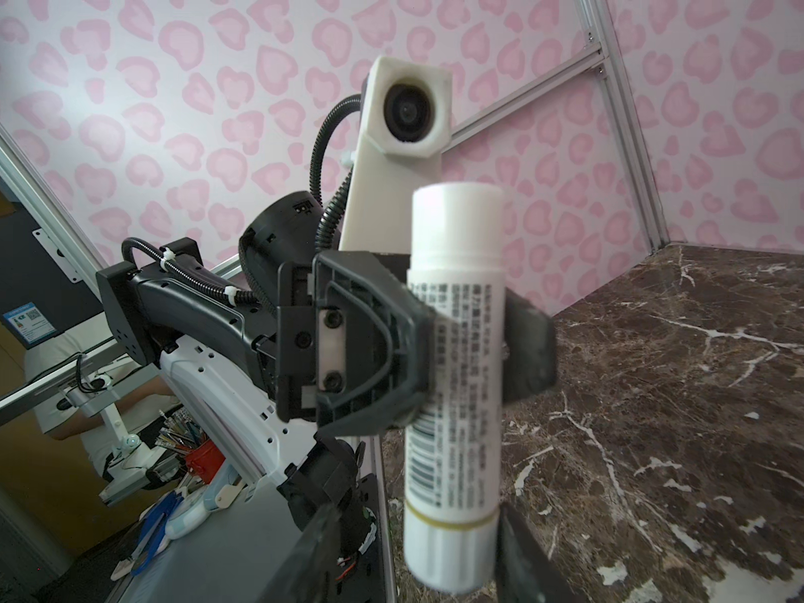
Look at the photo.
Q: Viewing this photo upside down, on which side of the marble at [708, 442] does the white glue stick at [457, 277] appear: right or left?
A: right
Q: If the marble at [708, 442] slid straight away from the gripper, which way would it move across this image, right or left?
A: right
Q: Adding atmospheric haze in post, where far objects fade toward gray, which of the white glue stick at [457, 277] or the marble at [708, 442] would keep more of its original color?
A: the white glue stick
